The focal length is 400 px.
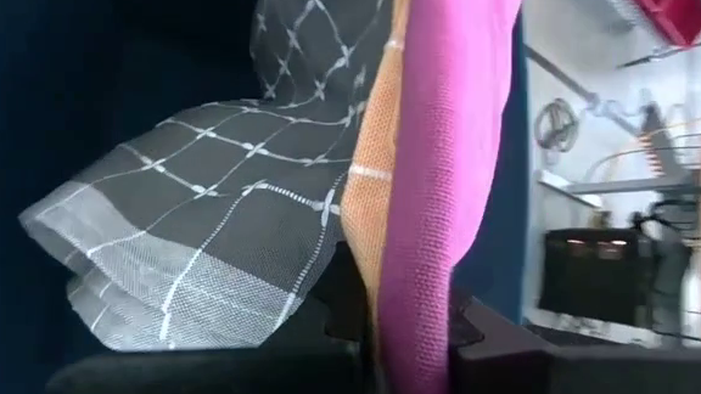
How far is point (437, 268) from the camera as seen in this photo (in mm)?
69

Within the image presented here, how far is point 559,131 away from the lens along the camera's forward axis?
204.9 cm

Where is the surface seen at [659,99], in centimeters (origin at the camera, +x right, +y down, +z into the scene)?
(200.1, -63.6, 259.5)

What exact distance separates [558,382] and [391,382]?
0.124ft

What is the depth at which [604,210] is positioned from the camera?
7.324 feet

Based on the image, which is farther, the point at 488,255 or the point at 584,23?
the point at 584,23

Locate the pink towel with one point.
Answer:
(447,133)

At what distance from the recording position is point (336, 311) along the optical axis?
6.8cm

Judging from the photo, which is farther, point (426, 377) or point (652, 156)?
point (652, 156)

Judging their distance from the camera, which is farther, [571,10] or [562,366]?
[571,10]

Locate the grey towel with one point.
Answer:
(191, 218)

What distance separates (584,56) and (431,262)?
2581 millimetres

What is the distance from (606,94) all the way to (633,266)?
1.131m

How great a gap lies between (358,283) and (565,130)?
2319 millimetres

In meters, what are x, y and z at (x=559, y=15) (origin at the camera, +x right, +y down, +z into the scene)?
(1.081, -0.943, 2.056)

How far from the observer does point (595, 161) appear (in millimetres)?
2232

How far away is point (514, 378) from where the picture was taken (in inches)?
1.68

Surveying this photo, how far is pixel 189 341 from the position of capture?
0.137 meters

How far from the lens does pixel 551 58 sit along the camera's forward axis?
201.0 cm
